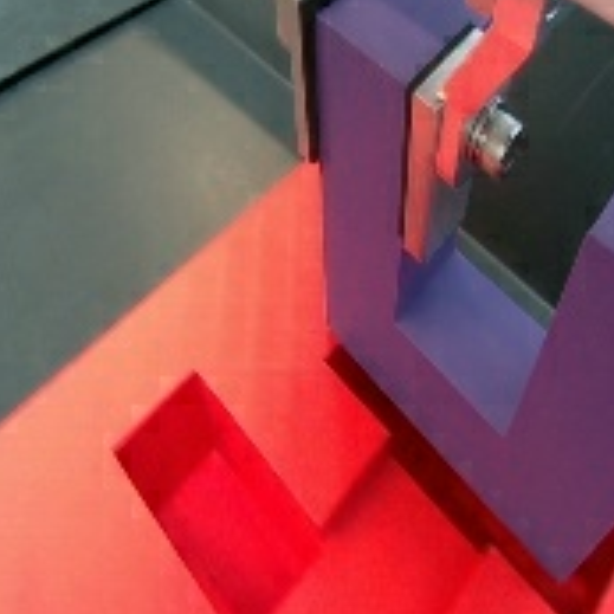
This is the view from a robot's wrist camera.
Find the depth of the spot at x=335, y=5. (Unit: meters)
0.129 m
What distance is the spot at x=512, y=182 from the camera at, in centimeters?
27.2 cm
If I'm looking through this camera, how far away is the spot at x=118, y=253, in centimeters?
29.8 cm
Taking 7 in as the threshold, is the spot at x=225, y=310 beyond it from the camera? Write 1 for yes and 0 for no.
1
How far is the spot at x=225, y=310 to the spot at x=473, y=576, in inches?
4.4 in
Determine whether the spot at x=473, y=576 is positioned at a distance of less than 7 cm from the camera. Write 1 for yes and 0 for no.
0
